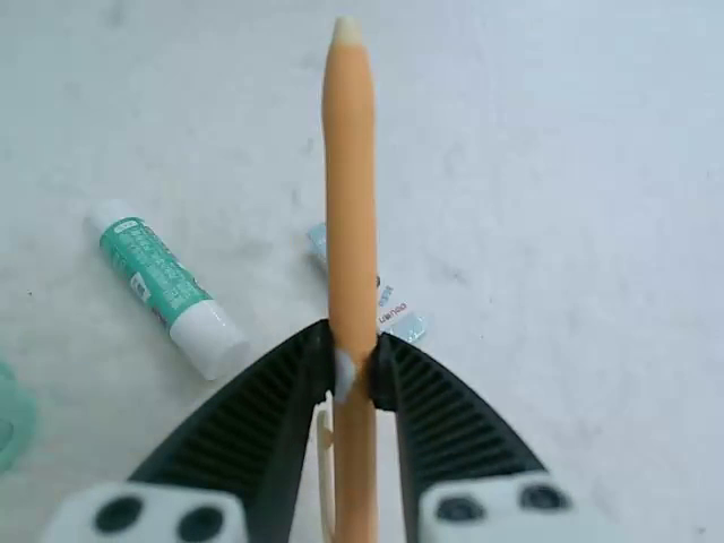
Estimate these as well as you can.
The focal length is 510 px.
[request] camera to the orange pen seen at <350, 171> distance pls
[A] 11.9 centimeters
[B] 22.1 centimeters
[reply] [A]
[request] How much extra depth does the surface at <700, 31> have over the surface at <542, 493>?
[A] 48.1 centimeters
[B] 21.9 centimeters
[C] 10.0 centimeters
[reply] [B]
[request] Along the optical axis, what's the offset from the surface at <82, 279> to the surface at <431, 163>?
[A] 2.3 centimeters
[B] 4.1 centimeters
[reply] [B]
[request] From the camera's point of view, is the surface at <669, 129> or the surface at <662, 436> farther away?
[A] the surface at <669, 129>
[B] the surface at <662, 436>
[reply] [A]
[request] Let me know whether the surface at <178, 360> is farther from the camera than 25 centimeters.
[A] No
[B] Yes
[reply] [A]
[request] I need the actual distance from the orange pen seen at <350, 171> to the surface at <178, 360>, not the on-screen one.
[A] 10.6 centimeters
[B] 6.3 centimeters
[reply] [A]
[request] Please give distance of the surface at <431, 163> from the surface at <662, 436>.
[A] 6.4 centimeters
[B] 9.6 centimeters
[C] 4.3 centimeters
[D] 14.3 centimeters
[reply] [D]
